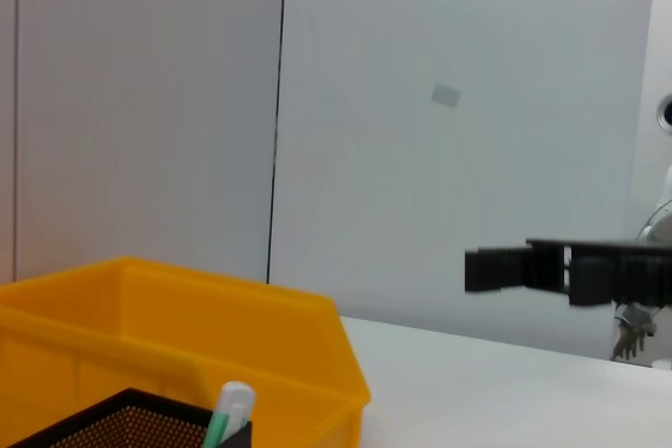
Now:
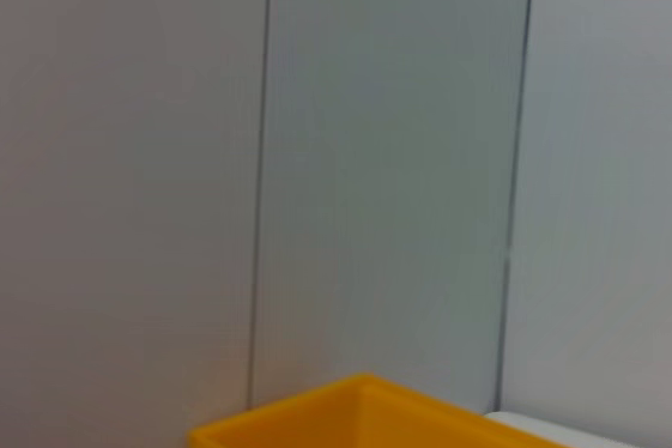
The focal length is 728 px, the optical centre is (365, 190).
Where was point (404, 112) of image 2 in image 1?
[159, 31]
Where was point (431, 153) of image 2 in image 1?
[190, 72]
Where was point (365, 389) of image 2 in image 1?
[127, 268]
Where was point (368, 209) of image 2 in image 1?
[127, 115]
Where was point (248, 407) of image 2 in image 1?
[13, 280]
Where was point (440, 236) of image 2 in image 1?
[203, 147]
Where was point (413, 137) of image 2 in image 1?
[170, 55]
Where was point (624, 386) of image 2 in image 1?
[369, 273]
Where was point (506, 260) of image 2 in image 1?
[272, 174]
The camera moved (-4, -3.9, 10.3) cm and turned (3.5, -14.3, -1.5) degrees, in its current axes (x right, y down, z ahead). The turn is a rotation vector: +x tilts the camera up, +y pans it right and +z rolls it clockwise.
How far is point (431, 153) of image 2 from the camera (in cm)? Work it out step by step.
Same point in image 1: (190, 72)
Lens distortion: small
With the camera's turn undone = (190, 72) rotated by (-3.5, 14.3, 1.5) degrees = (378, 118)
Shift in x = 378 - 431 = -53 px
Pixels from centre = 378 - 365 = 13 px
Depth = (focal length * move right - pixels from centre * move ahead) / shift = (728 * (-4) - 13 * 10.3) / (-53) = (-2912 - 133.9) / (-53) = -3045.9 / (-53) = 57.5 cm
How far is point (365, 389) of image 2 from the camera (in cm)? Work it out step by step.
Same point in image 1: (127, 268)
Lens distortion: small
With the camera's turn undone = (127, 268) rotated by (-3.5, 14.3, 1.5) degrees = (313, 305)
Shift in y = 305 - 389 = -84 px
Pixels from centre = 305 - 190 = 115 px
Depth = (focal length * move down - pixels from centre * move ahead) / shift = (728 * (-3.9) - 115 * 10.3) / (-84) = (-2839.2 - 1184.5) / (-84) = -4023.7 / (-84) = 47.9 cm
